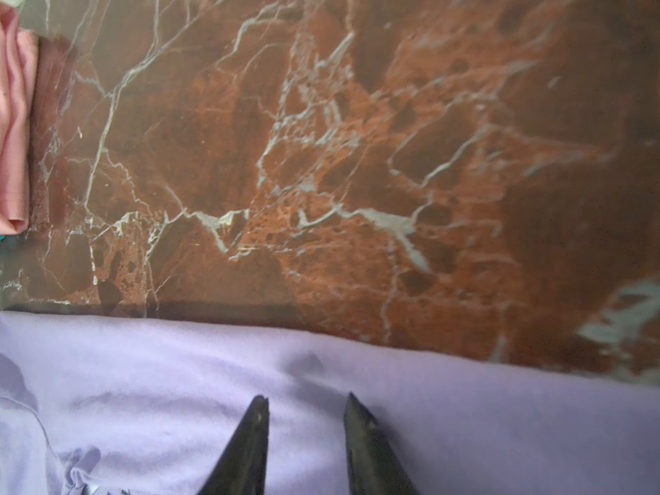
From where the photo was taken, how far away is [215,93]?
0.450ft

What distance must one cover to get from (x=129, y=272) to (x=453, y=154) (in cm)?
18.2

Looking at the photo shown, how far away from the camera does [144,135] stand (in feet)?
0.532

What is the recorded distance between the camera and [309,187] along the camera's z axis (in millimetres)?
111

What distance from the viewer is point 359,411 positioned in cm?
8.4

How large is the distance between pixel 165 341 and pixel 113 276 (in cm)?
6.8

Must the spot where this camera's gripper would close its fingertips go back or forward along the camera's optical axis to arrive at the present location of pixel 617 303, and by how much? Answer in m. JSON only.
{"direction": "back", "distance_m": 0.019}

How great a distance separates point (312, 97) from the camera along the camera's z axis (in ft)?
0.371

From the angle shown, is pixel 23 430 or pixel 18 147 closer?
pixel 23 430

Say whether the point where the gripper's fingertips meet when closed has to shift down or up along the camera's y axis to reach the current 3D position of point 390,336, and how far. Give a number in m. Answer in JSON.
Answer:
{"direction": "up", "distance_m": 0.023}

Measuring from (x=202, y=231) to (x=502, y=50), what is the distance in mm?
133

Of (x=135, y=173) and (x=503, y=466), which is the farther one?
(x=135, y=173)

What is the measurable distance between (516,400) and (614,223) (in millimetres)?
48

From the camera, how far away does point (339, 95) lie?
0.108m

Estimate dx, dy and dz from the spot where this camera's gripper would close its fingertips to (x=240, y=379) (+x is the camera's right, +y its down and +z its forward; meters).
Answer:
(-0.029, 0.003, 0.024)

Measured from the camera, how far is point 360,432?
0.250 ft

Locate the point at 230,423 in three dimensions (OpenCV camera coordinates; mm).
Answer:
(-45, 73, 120)

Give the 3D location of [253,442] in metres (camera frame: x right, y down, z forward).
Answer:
(-0.020, 0.047, 0.070)

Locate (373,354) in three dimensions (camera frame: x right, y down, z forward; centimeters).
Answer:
(1.4, 3.4, 9.6)

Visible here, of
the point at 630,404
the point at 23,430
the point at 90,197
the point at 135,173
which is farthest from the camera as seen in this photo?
the point at 23,430

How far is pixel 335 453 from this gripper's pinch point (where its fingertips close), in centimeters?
2.2

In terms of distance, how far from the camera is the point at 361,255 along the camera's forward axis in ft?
0.331

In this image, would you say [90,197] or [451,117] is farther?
[90,197]

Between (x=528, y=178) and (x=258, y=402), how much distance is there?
10.0 cm

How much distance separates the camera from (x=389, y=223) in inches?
3.84

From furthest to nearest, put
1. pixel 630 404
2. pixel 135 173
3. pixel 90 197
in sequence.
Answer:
pixel 90 197
pixel 135 173
pixel 630 404
